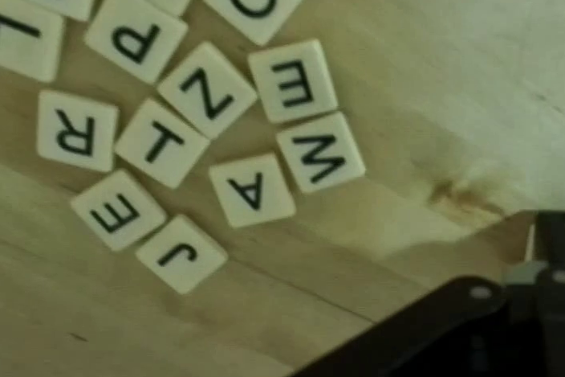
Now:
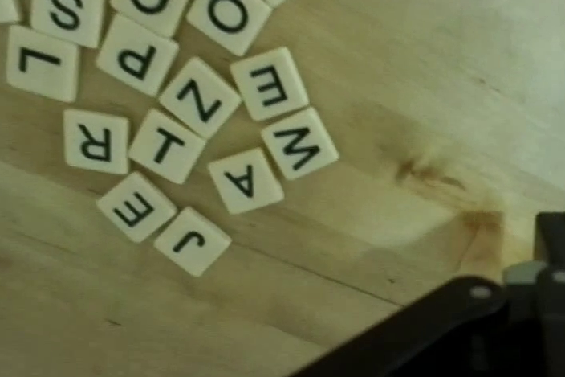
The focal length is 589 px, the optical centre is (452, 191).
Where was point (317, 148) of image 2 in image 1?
[342, 159]
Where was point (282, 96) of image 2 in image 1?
[306, 97]
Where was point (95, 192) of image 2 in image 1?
[70, 189]
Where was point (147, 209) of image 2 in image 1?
[131, 214]
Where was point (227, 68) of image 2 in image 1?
[244, 59]
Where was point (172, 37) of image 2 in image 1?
[181, 16]
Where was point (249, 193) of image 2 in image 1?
[256, 204]
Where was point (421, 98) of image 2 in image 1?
[470, 112]
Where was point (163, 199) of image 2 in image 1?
[151, 204]
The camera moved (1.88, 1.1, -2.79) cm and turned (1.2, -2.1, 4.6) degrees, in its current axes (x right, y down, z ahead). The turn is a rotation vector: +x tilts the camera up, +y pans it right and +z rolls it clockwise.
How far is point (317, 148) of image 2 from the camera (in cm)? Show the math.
Match in image 1: (342, 159)
Lens distortion: small
With the camera's turn undone = (342, 159) rotated by (-1.2, 2.1, -4.6) degrees = (363, 180)
Disparity in x = 363 - 317 = 46 px
Pixels from centre = 363 - 452 = -89 px
Depth = (focal length × move right - pixels from centre × move ahead) / disparity = (589 × 1.88 - (-89) × (-2.79)) / 46 = (1107.32 - 248.31) / 46 = 859.01 / 46 = 18.7 cm
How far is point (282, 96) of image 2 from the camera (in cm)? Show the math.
Match in image 1: (306, 97)
Lens distortion: small
With the camera's turn undone = (306, 97) rotated by (-1.2, 2.1, -4.6) degrees = (323, 121)
Disparity in x = 323 - 282 = 41 px
Pixels from centre = 323 - 452 = -129 px
Depth = (focal length × move right - pixels from centre × move ahead) / disparity = (589 × 1.88 - (-129) × (-2.79)) / 41 = (1107.32 - 359.91) / 41 = 747.41 / 41 = 18.2 cm
